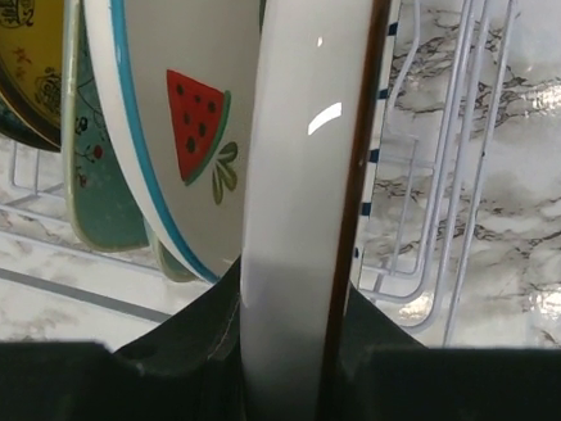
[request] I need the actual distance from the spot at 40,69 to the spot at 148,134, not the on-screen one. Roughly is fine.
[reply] Around 15 cm.
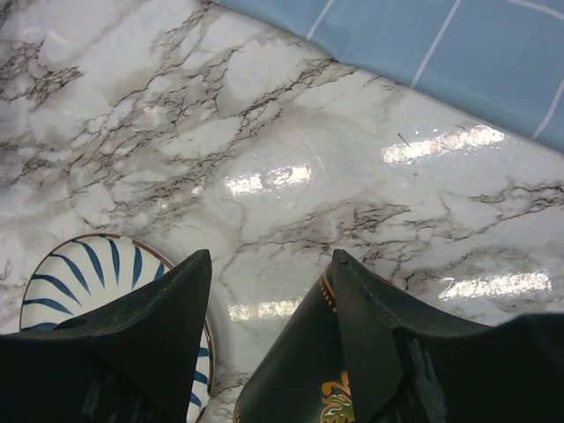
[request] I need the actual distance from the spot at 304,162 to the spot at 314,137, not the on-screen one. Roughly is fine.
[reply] Around 2 cm.
